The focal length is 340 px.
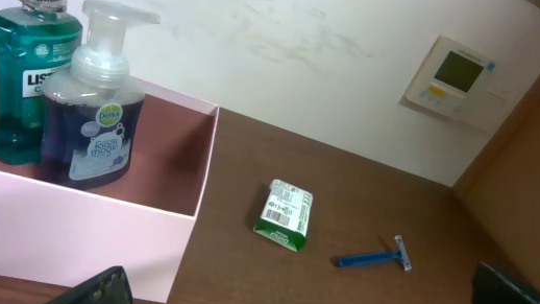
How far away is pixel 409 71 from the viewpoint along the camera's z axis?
59.9 cm

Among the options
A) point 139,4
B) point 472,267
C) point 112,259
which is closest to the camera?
point 112,259

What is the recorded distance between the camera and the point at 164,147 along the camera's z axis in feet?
1.318

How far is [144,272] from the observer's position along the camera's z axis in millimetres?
241

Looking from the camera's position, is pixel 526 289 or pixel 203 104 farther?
pixel 203 104

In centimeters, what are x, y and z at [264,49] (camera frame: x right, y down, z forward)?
(-0.9, -17.0, 57.1)

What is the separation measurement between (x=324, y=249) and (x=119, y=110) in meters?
0.261

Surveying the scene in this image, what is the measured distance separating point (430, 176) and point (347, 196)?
30.7 cm

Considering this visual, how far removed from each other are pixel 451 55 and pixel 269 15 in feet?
1.077

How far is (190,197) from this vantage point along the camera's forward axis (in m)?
0.369

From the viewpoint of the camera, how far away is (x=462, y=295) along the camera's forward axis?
41.2cm

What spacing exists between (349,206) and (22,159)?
392 mm

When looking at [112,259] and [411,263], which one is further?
[411,263]

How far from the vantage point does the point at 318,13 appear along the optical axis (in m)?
0.546

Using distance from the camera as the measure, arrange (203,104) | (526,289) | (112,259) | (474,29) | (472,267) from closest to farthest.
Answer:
1. (526,289)
2. (112,259)
3. (203,104)
4. (472,267)
5. (474,29)

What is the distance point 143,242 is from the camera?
0.741 ft

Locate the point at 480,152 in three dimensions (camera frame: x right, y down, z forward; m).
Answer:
(0.450, 0.000, 0.693)

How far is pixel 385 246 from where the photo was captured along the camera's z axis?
0.444m

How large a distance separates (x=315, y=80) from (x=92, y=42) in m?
0.397

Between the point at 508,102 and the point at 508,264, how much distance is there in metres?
0.312

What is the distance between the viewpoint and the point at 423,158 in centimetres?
69.4

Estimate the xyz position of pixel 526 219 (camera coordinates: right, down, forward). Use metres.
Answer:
(0.450, 0.119, 0.557)
